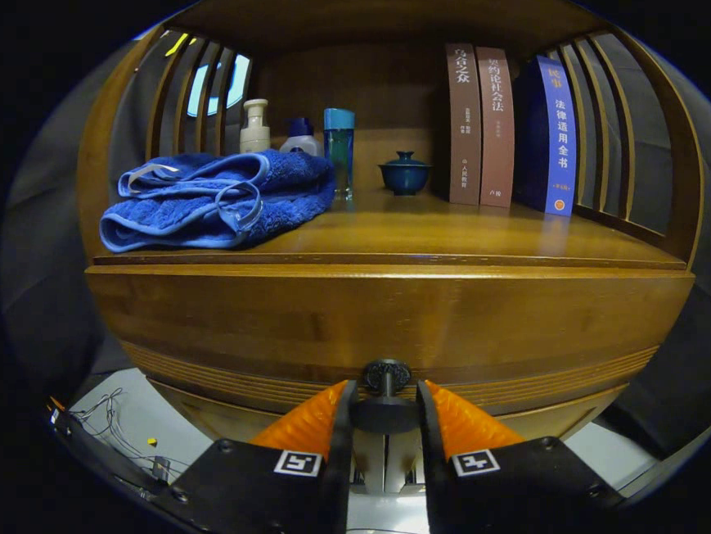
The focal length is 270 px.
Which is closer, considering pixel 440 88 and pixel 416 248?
pixel 416 248

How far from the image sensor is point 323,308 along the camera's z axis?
0.121m

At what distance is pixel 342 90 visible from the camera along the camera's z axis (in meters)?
0.374

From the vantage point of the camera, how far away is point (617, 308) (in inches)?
3.94

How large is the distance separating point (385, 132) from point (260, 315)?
16.01 inches

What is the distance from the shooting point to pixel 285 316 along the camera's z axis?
0.410 ft

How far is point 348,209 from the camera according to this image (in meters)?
0.251

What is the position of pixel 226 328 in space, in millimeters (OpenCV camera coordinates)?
(-73, 37, 134)

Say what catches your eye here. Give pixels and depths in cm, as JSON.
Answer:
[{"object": "brown wooden drawer", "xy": [383, 323], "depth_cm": 12.0}, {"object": "folded blue towel", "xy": [219, 200], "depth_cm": 13.4}, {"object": "dark round knob", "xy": [386, 377], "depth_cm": 12.1}, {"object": "countertop", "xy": [433, 231], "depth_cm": 16.2}, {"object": "lidded blue cup", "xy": [403, 174], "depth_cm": 31.4}]

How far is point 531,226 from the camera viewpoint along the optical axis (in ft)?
0.587

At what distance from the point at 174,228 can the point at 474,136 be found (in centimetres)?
30.4

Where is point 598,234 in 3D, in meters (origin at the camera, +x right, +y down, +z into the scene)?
(0.212, -0.038, 0.163)

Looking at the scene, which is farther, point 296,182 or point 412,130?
point 412,130

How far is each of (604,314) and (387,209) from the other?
20.2 centimetres

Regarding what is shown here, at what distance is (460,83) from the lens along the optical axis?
0.739 ft

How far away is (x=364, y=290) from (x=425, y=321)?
33mm

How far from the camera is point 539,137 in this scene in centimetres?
23.7

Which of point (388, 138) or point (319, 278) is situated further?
point (388, 138)
